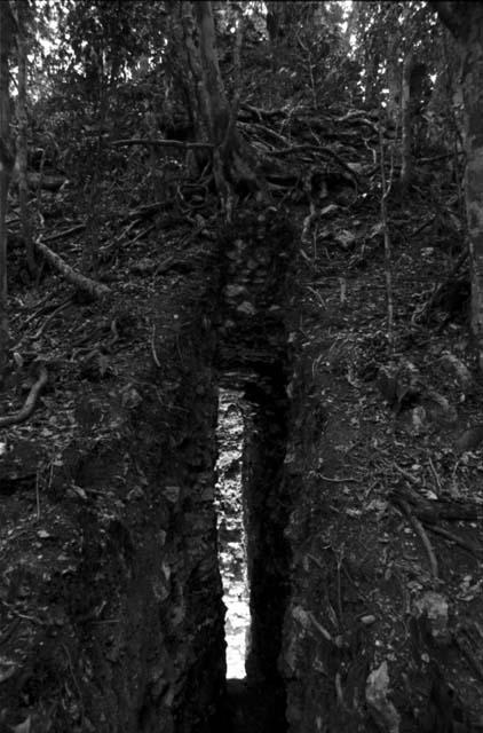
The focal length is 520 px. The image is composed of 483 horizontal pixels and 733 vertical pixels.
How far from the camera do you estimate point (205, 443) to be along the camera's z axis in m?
6.50

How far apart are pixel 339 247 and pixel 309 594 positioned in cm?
470

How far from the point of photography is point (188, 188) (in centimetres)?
834

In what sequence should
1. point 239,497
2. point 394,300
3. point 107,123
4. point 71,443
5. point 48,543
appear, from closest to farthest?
point 48,543 → point 71,443 → point 394,300 → point 107,123 → point 239,497

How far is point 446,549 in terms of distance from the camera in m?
3.41

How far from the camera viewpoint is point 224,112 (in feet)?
24.8

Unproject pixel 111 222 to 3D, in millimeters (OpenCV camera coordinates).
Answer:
(-2023, -2236, 8109)

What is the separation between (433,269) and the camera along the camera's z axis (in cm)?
625

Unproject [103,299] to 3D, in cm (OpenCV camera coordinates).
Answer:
(-169, -82, 639)

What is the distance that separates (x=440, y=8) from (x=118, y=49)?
4.01 m

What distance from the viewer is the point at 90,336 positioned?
579 centimetres

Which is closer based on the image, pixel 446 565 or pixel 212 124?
pixel 446 565

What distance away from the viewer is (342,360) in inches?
209

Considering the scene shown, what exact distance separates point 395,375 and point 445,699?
2.51m

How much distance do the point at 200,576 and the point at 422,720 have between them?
10.9ft

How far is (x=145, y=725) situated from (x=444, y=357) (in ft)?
12.8

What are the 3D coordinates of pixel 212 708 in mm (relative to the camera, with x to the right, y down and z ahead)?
(-327, 3833, 5844)

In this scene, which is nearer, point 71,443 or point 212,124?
point 71,443

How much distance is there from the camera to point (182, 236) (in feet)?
25.3

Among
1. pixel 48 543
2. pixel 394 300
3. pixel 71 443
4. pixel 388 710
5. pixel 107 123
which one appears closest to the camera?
pixel 388 710

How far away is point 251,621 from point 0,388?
640 cm

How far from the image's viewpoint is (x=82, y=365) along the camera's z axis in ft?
17.1

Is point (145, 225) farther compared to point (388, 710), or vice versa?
point (145, 225)
